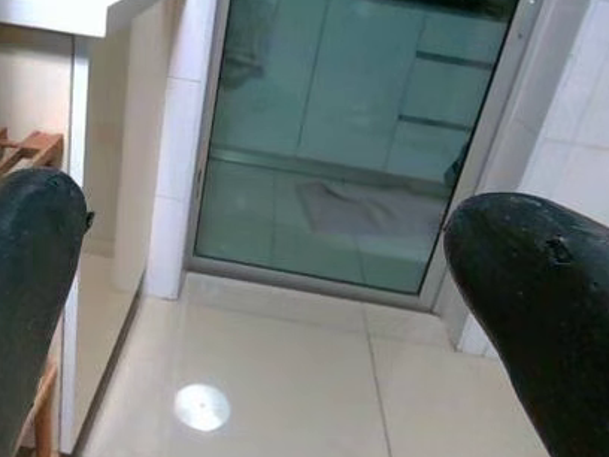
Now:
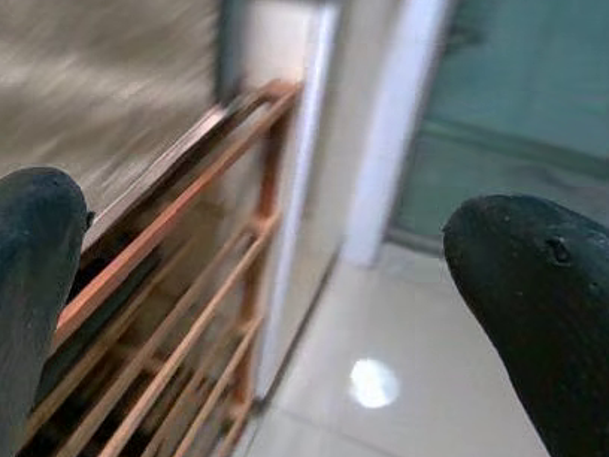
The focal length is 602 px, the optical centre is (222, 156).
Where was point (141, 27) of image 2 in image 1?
out of view
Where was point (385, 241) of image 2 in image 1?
[187, 270]
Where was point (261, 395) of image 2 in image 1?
[68, 449]
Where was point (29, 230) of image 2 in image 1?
on the gripper
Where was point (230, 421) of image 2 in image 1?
out of view
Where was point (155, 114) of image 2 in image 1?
out of view
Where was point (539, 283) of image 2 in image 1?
on the gripper
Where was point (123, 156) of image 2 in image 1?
out of view
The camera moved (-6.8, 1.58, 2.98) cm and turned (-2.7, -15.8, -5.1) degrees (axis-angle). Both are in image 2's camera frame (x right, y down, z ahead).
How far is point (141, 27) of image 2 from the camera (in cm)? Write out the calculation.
Match in image 1: out of view, so can't triangulate
Estimated depth: about 36.6 cm
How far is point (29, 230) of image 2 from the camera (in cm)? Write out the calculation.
Match in image 1: it moves with the camera, so can't triangulate
Estimated depth: about 7.7 cm
